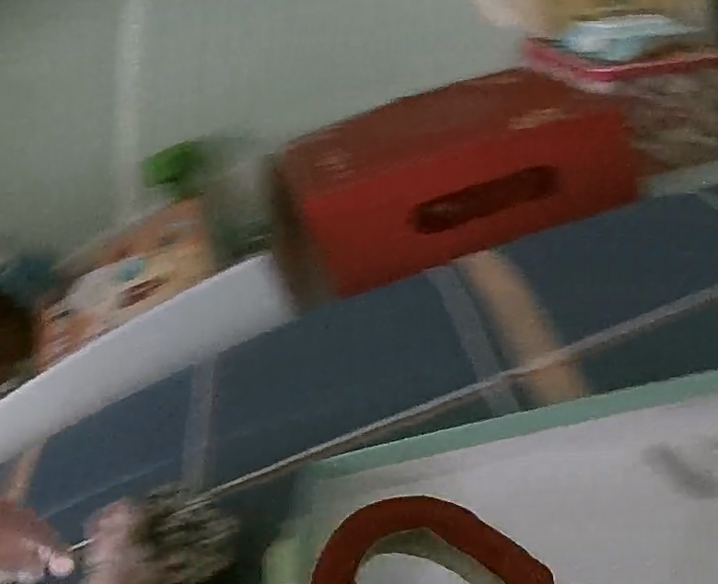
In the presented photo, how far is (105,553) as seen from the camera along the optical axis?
0.869 ft

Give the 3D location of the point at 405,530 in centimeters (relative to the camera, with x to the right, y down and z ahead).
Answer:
(0.9, 4.8, 10.6)

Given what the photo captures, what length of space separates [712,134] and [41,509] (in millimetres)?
833

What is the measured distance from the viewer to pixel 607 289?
0.361 meters

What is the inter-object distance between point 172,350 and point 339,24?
0.467 meters

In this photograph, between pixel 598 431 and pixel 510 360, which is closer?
pixel 598 431

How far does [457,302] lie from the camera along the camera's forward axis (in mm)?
404

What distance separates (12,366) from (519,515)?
0.600 meters

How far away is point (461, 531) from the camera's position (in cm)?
10.5

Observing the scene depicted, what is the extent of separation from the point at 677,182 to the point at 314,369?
50.0 centimetres

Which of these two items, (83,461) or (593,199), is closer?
(83,461)

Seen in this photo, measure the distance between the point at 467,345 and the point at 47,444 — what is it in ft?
1.288

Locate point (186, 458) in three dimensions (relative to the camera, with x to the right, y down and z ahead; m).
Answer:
(-0.122, 0.109, 0.370)

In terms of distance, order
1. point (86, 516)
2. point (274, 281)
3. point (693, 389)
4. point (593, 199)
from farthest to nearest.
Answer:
point (593, 199)
point (274, 281)
point (86, 516)
point (693, 389)

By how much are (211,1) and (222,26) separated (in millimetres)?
39

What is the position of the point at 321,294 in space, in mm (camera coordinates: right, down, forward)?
(-38, 2, 589)

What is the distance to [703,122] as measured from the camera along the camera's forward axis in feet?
1.979

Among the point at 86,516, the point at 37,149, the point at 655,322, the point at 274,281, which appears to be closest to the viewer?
the point at 655,322

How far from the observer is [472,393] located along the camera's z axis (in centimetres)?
32.4

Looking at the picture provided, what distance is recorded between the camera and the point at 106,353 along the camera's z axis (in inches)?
19.34

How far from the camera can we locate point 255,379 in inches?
16.32

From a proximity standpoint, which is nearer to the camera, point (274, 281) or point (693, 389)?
point (693, 389)

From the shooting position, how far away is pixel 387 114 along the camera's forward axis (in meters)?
0.699
